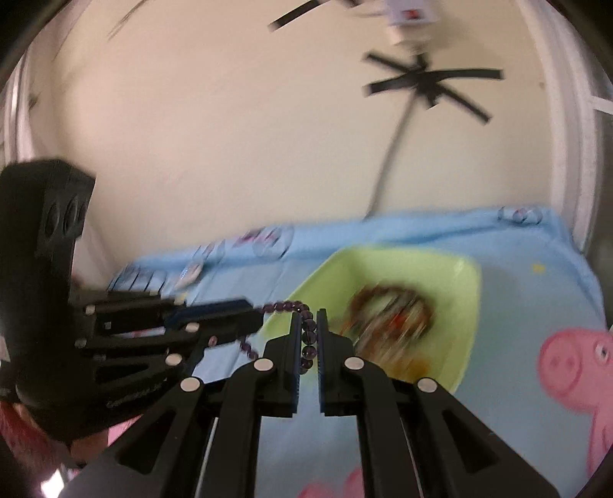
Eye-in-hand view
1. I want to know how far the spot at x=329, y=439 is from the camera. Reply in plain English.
It's about 145 millimetres away.
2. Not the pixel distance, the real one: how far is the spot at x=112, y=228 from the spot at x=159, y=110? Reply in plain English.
Approximately 456 millimetres.
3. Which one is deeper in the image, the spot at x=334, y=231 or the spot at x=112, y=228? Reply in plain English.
The spot at x=112, y=228 is further away.
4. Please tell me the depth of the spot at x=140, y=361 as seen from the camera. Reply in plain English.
61 millimetres, roughly.
